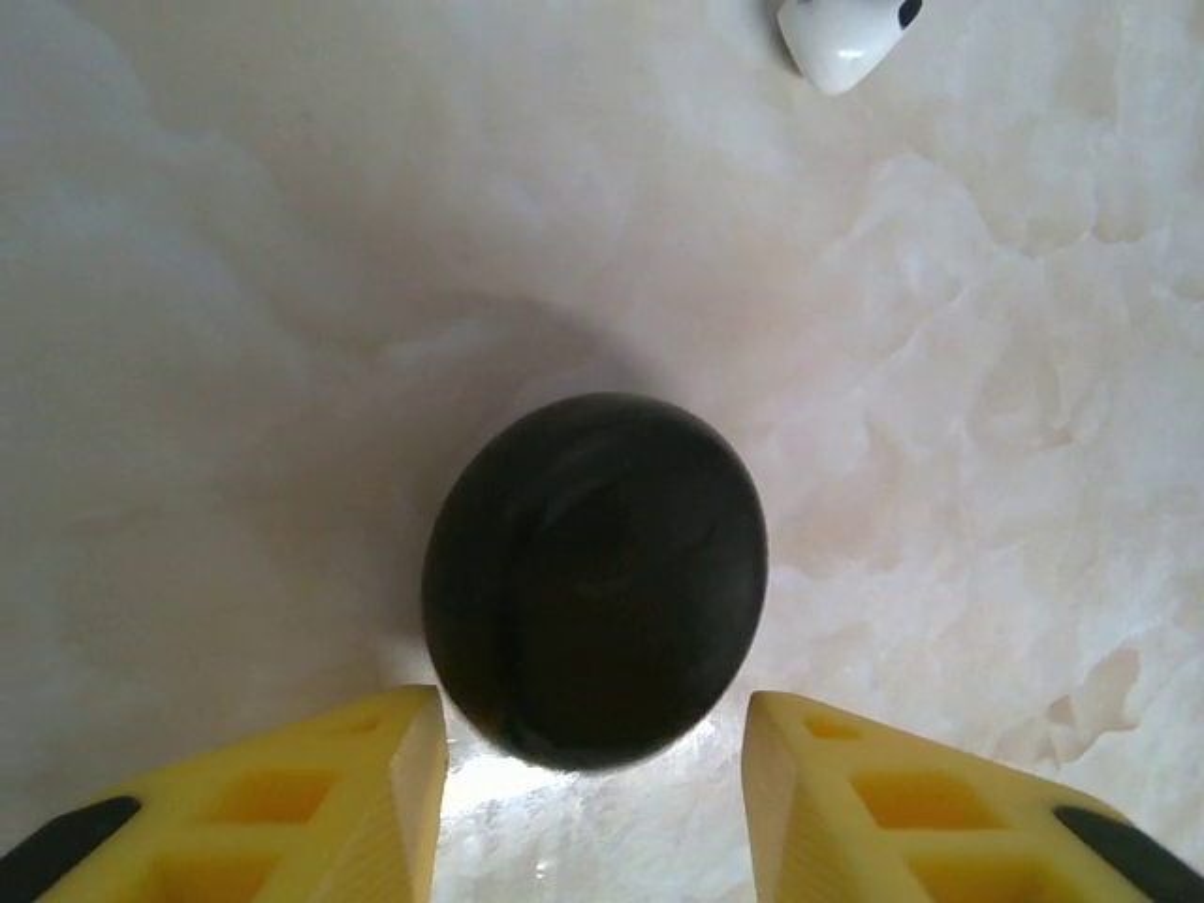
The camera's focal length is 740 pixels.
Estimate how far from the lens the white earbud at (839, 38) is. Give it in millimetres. 105mm
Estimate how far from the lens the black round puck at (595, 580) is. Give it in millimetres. 85mm
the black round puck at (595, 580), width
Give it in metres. 0.044m
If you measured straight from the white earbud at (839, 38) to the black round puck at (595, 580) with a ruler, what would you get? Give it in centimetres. 8.4cm
